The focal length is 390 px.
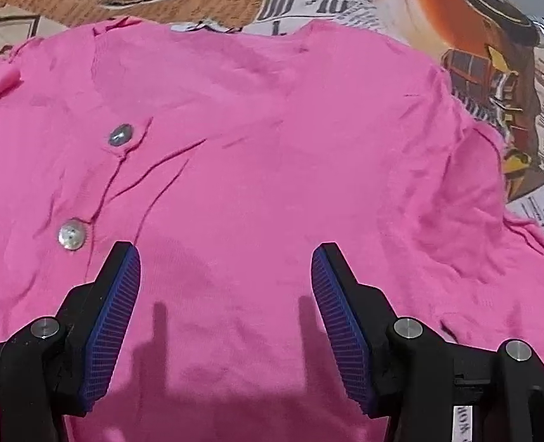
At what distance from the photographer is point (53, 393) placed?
6.2cm

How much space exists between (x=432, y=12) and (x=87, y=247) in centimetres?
42.7

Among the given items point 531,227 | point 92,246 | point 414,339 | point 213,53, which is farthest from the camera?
point 213,53

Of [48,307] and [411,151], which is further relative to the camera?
[411,151]

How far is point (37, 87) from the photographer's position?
227mm

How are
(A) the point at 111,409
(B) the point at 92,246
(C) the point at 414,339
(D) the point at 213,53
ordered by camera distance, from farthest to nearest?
1. (D) the point at 213,53
2. (B) the point at 92,246
3. (A) the point at 111,409
4. (C) the point at 414,339

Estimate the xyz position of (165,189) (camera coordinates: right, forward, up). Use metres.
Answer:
(-0.048, 0.173, 0.014)

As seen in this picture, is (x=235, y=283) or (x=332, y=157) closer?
(x=235, y=283)

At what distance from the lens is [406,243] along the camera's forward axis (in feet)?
0.61

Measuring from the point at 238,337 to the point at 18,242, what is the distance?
11.7 centimetres

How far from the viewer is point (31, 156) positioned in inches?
7.14

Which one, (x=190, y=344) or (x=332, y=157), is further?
(x=332, y=157)

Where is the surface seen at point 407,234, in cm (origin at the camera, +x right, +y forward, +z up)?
(6.8, 18.7, -0.8)

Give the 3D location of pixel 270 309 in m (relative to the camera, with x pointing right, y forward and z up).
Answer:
(0.000, 0.157, -0.036)

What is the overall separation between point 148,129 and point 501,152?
188 mm

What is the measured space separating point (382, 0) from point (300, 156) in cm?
29.7

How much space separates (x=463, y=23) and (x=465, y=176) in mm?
295

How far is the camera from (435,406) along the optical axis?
61mm

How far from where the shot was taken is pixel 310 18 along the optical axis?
290 millimetres

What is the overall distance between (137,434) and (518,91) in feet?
1.36

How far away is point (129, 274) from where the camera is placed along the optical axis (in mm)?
104

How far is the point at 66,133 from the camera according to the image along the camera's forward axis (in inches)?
7.46

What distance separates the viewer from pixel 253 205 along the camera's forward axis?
17.4 cm
